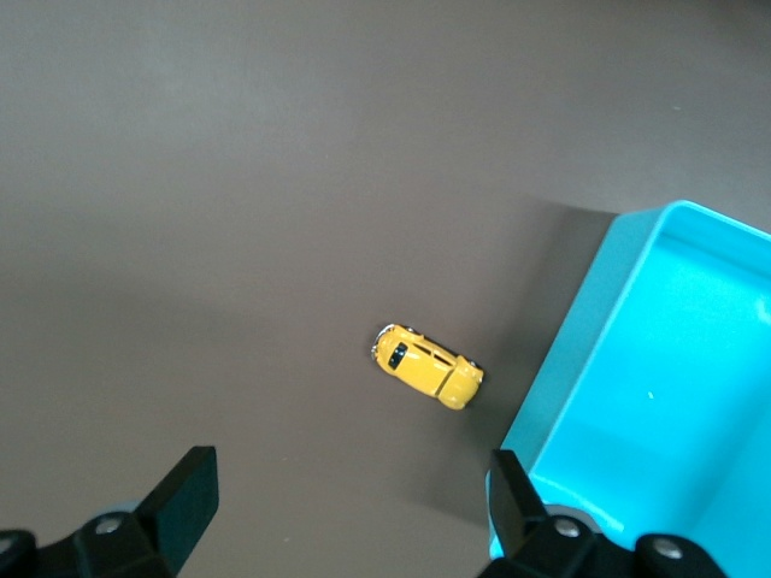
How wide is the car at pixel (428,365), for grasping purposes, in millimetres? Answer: It's about 46 millimetres across.
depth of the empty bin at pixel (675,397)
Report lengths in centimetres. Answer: 44.6 centimetres, roughly.
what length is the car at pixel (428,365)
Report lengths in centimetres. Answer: Roughly 10.6 centimetres at its longest.
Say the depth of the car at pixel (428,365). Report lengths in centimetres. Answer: It's roughly 42.2 centimetres from the lens.
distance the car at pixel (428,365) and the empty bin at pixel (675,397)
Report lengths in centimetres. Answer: Around 24.4 centimetres, point to point.
